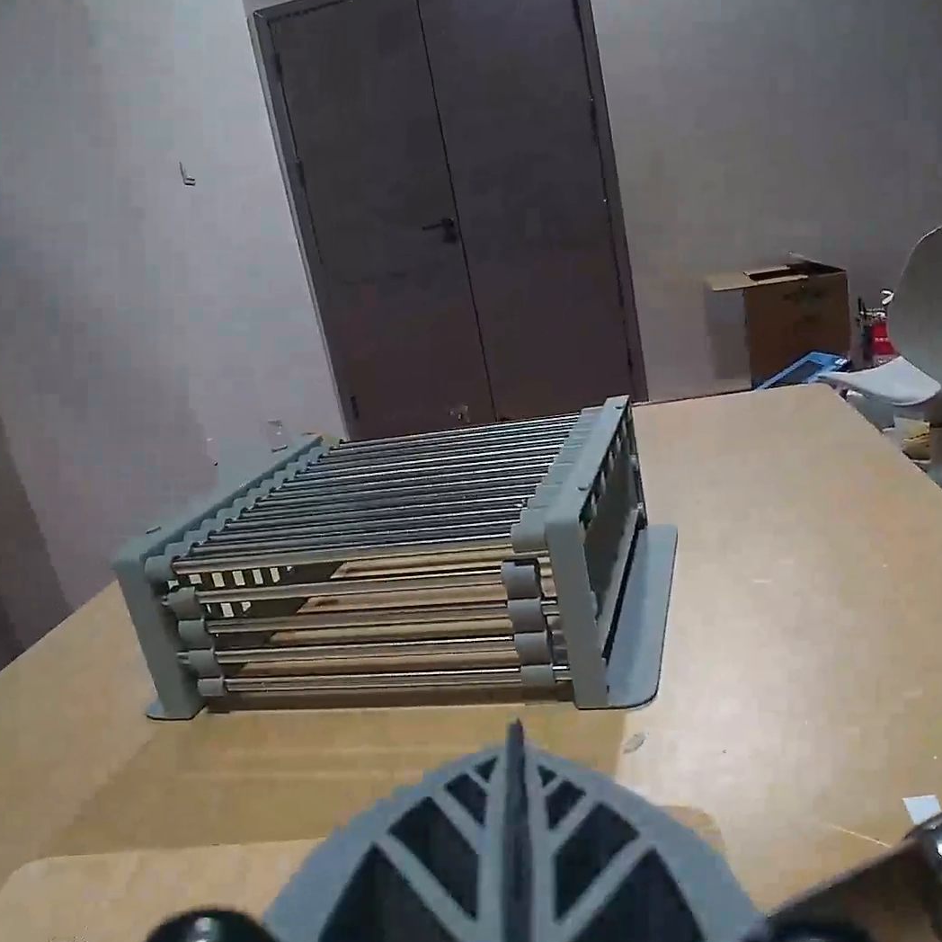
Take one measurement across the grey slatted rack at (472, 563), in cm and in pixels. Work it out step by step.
True size ≈ 30.8 cm
Opposite edges: (131, 615), (675, 545)
Apparent size = √((675 − 131)² + (615 − 545)²) = 548 px
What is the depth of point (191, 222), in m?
3.230
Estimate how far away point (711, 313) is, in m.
4.056
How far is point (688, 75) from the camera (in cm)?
385.6
